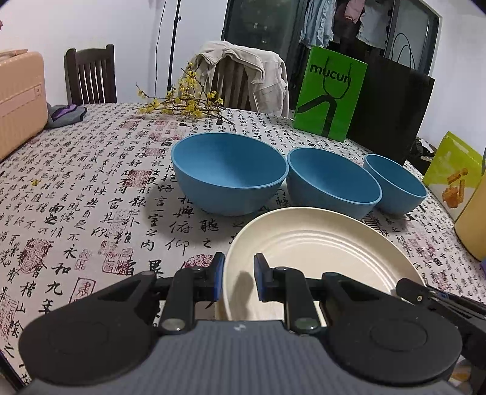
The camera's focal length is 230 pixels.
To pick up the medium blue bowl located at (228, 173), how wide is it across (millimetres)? 125 mm
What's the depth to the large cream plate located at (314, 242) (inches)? 8.9 in
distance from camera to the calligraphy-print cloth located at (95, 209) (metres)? 0.271 m
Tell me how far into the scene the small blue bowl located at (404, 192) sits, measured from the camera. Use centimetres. 31.1 cm
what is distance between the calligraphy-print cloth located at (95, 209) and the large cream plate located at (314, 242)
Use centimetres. 28.6 cm
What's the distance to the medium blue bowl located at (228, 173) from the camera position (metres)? 0.357 m
